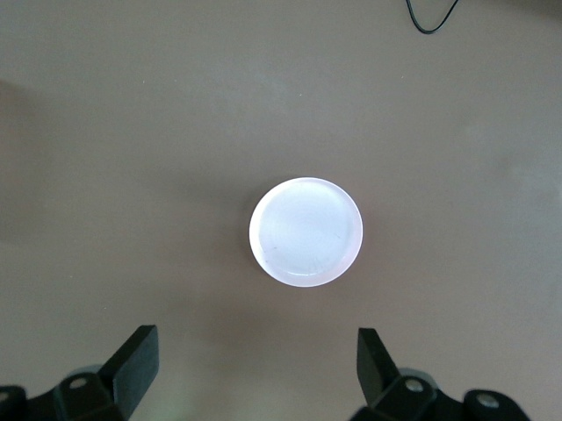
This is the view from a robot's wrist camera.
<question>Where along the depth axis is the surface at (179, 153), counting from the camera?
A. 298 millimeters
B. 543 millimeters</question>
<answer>B</answer>
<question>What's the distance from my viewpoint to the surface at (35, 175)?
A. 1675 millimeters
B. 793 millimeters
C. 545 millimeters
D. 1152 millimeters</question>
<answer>C</answer>
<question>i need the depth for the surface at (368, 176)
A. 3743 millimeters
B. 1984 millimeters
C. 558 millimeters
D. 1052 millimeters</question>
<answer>C</answer>
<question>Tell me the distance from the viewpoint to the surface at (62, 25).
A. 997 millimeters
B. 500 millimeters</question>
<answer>B</answer>
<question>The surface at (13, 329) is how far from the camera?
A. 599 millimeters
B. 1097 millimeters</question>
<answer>A</answer>
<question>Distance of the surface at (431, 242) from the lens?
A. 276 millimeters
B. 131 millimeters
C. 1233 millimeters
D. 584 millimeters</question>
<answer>D</answer>
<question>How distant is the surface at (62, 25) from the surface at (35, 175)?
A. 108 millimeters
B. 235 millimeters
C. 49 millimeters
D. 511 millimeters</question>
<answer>B</answer>
